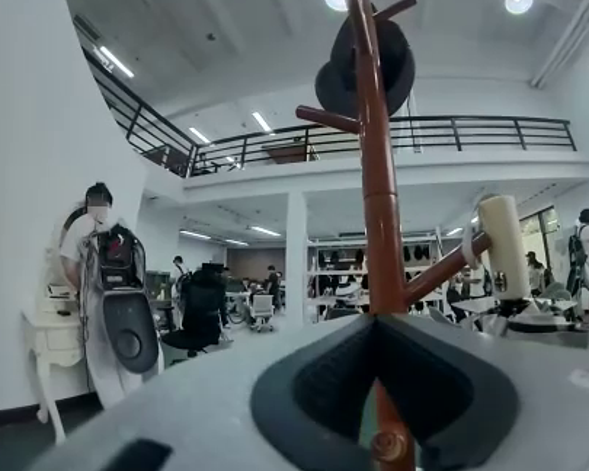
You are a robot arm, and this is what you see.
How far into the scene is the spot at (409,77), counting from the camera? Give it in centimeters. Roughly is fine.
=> The spot at (409,77) sits about 22 centimeters away.
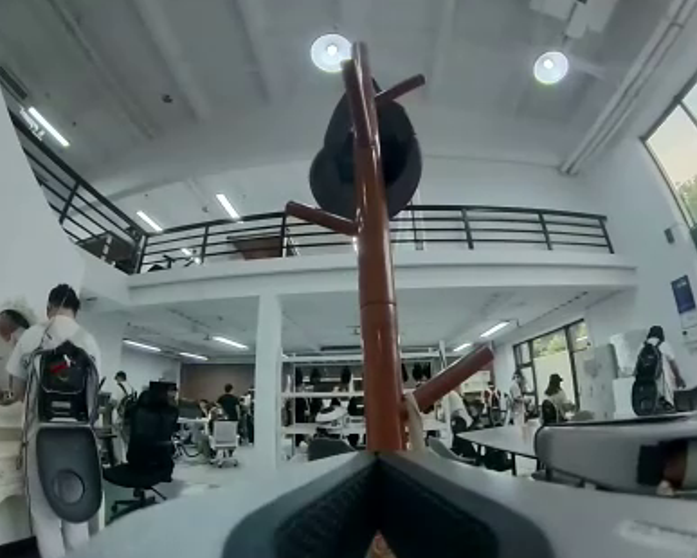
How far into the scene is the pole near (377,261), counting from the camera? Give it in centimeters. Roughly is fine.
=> The pole near (377,261) sits about 25 centimeters away.
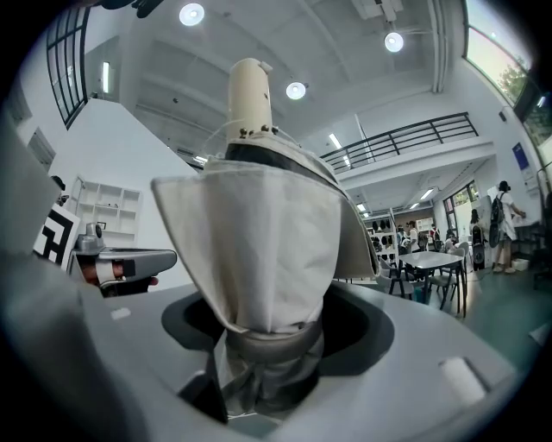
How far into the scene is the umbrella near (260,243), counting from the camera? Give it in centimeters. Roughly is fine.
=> The umbrella near (260,243) sits about 5 centimeters away.
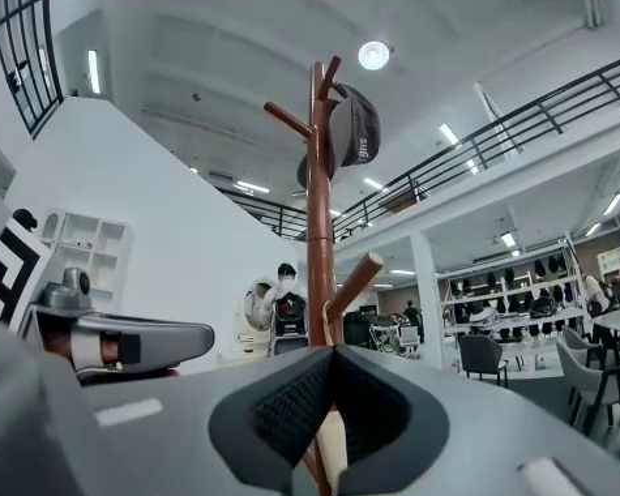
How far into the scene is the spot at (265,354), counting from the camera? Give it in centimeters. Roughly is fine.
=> The spot at (265,354) sits about 175 centimeters away.
